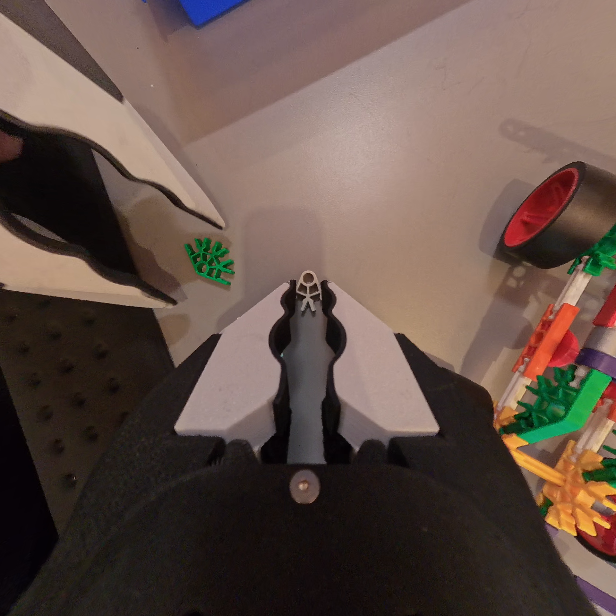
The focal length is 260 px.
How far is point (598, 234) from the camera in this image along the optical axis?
10.2 cm

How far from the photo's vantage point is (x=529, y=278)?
142 mm

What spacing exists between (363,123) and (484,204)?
3.33 inches

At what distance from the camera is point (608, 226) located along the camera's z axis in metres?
0.101

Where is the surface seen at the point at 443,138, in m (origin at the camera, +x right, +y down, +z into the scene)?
(0.078, -0.098, 0.148)

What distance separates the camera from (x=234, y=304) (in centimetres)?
16.4

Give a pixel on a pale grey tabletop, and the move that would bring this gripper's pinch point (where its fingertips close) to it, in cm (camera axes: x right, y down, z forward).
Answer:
(383,166), offset (4.4, -6.9, 0.0)

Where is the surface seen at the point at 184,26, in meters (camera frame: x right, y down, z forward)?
(-0.081, -0.185, 0.169)

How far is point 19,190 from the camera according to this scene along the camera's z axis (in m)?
0.160

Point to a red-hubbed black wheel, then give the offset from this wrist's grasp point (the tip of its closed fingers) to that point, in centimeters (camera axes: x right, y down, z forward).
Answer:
[553, 216], offset (10.0, -2.3, -4.6)

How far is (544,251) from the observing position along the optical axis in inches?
4.51

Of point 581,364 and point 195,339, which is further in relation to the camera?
point 195,339

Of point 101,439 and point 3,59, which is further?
point 101,439

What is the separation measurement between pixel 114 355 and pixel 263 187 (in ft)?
0.442

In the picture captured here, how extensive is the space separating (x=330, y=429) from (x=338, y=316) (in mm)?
85

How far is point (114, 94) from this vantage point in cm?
9.6

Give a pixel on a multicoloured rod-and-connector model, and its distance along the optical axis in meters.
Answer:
(566, 400), 0.096 meters

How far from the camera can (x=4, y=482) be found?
0.185 m

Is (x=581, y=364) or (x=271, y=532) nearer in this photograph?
(x=271, y=532)

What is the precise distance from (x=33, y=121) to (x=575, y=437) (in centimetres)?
27.6

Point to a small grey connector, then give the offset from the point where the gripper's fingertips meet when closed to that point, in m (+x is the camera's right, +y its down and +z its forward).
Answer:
[308, 286], offset (0.000, 0.002, 0.000)
